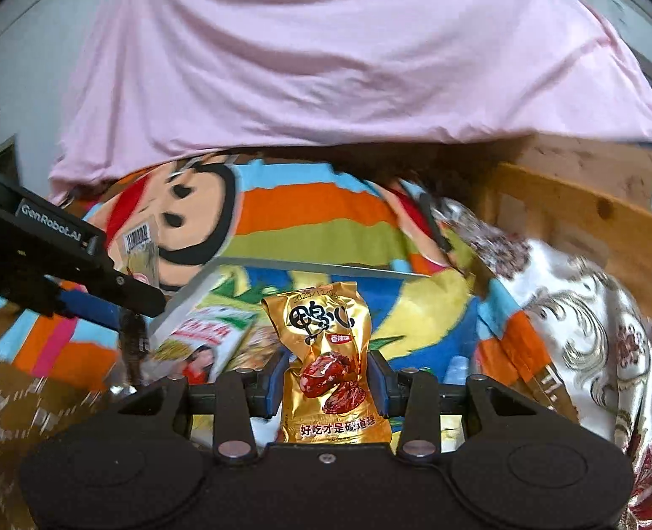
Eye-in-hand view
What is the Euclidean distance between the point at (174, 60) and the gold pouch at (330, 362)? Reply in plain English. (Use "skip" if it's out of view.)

About 88.1 cm.

